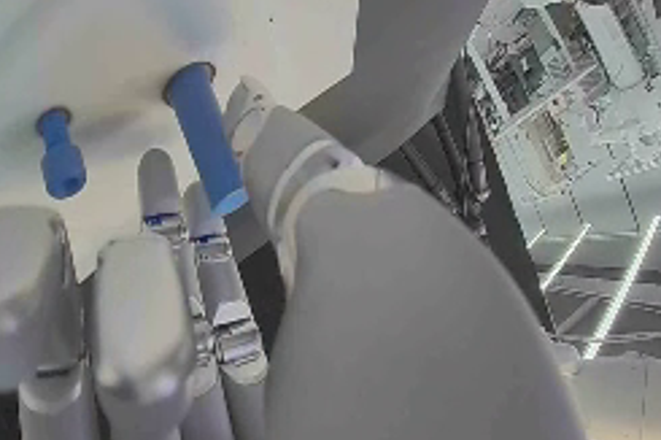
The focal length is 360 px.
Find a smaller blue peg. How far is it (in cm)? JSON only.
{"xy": [60, 149], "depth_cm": 9.1}
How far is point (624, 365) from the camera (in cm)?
33.9
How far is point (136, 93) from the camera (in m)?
0.12
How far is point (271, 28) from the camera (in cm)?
13.8
